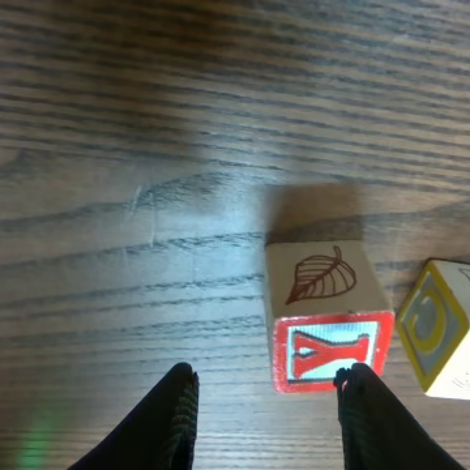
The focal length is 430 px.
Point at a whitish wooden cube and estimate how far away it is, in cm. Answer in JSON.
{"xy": [329, 307], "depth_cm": 10.3}
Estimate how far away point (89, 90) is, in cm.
9.7
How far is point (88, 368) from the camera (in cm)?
15.1
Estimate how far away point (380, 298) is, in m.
0.10
